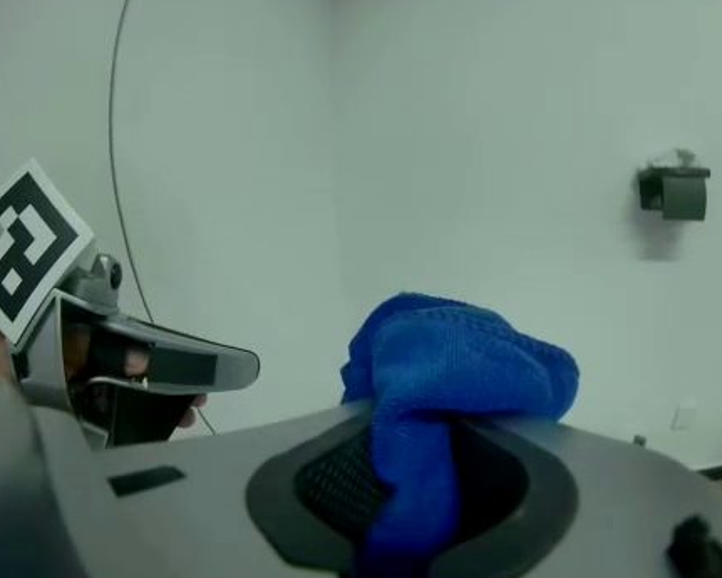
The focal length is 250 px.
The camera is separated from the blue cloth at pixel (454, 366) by 8 cm.
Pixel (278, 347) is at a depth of 86 cm.
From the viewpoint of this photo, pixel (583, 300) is 54 cm away.
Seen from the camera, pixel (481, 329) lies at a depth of 9 cm.
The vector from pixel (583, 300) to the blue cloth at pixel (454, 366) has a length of 74 cm.
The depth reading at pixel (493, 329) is 9 cm.
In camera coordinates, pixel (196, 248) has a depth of 66 cm.
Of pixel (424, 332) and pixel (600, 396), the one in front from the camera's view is pixel (424, 332).
